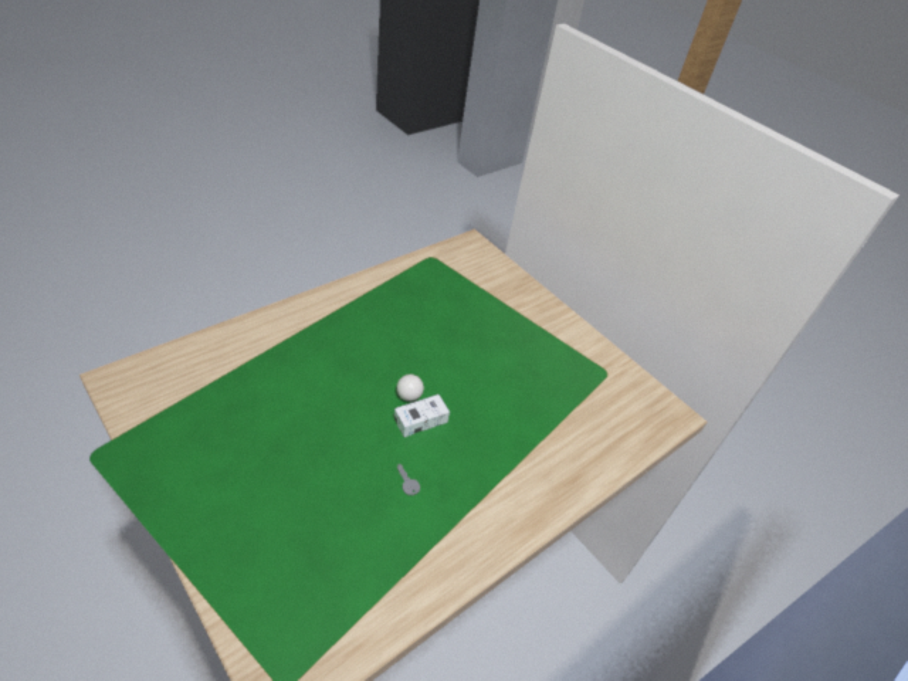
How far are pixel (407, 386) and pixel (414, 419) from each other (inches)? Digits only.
2.1
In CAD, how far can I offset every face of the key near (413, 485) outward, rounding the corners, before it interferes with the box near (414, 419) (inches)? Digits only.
1.9
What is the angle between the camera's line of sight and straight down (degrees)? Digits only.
45
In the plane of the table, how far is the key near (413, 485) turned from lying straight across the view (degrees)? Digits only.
62
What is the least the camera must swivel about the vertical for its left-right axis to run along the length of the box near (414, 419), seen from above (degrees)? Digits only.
28
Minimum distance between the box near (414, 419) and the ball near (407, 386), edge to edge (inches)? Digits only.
0.5
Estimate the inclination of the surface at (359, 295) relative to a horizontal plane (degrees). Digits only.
1
